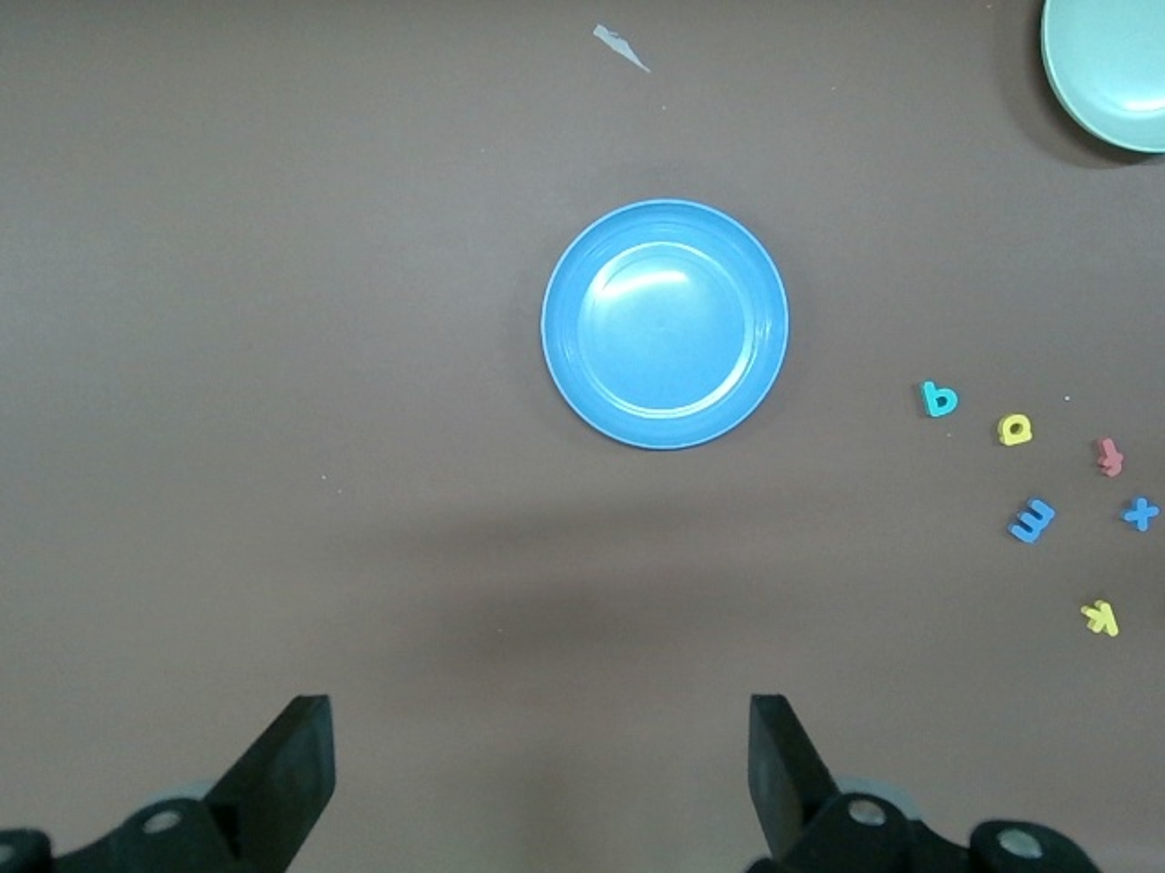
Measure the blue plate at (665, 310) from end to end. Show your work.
Actual size ≈ 19.7 cm
Endpoints: (665, 200), (665, 448)
Size in the image = 448 - 200 = 248 px
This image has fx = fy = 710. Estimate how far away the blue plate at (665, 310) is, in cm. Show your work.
Distance from the camera = focal length · actual size / size in the image = 710 · 19.7 / 248 = 56.4 cm
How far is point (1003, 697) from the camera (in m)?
0.636
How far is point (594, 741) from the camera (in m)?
0.632
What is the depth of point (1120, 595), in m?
0.626
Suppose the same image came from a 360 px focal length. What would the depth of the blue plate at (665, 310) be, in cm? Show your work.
Distance from the camera = focal length · actual size / size in the image = 360 · 19.7 / 248 = 28.6 cm
